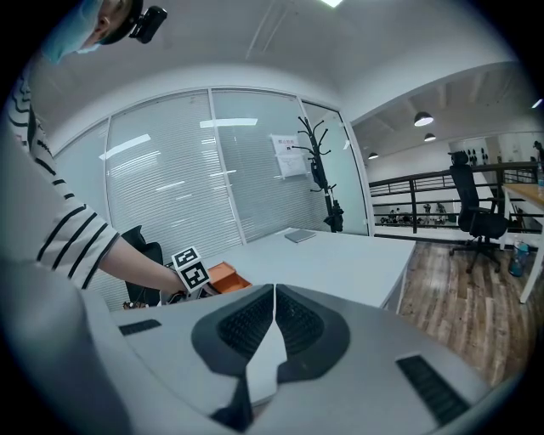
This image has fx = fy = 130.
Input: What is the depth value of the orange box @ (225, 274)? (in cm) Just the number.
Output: 44.6
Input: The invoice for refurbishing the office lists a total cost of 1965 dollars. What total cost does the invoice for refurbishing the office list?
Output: 1965 dollars
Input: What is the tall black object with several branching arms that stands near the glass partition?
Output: A coat rack
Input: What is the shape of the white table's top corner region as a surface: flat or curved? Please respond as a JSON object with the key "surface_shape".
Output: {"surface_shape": "flat"}
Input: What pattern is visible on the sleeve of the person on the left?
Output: The sleeve is white with dark stripes.
